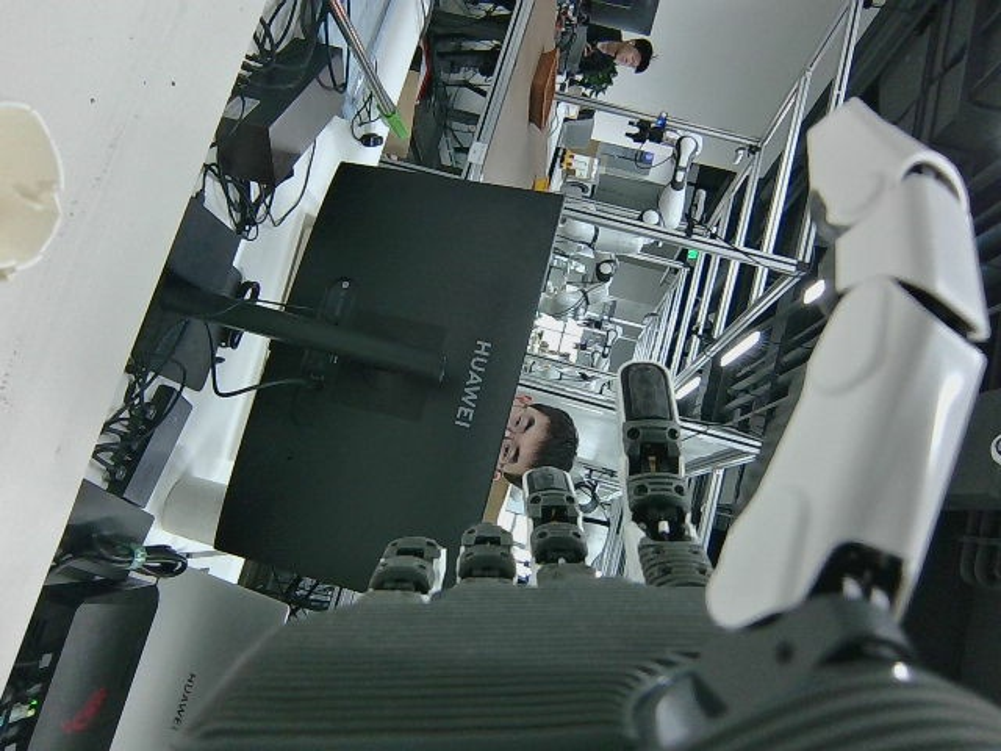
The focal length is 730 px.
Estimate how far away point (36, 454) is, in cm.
57.5
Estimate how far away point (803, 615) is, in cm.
8.5
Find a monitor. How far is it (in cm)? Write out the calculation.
Location: (369, 457)
Edges: (332, 583), (445, 177)
Size in the image = √((445 - 332)² + (583 - 177)²) = 421 px
True size ≈ 50.9 cm
Distance = focal length × true size / size in the image = 730 × 50.9 / 421 = 88.3 cm
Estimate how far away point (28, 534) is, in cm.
58.8
